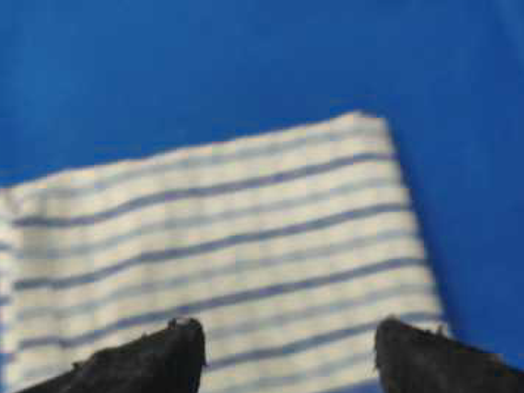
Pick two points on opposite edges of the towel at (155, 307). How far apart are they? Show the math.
Physical size ~ 18.2 cm
Edges: (1, 339), (424, 254)
Size in pixels = sqrt((424 - 1)**2 + (339 - 254)**2) = 431 px
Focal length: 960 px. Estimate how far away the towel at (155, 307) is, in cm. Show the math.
Depth = focal length * physical size / size in pixels = 960 * 18.2 / 431 = 40.5 cm
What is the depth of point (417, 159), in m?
0.437
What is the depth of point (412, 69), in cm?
45.8
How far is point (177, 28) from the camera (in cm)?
47.2
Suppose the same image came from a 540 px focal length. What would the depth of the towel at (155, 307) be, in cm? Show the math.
Depth = focal length * physical size / size in pixels = 540 * 18.2 / 431 = 22.8 cm
